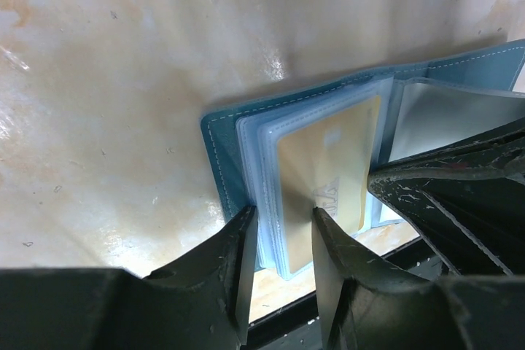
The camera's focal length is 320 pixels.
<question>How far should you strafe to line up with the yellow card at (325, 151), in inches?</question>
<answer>Right 0.7 in.</answer>
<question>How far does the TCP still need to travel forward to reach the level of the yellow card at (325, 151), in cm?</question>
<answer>1.2 cm.</answer>
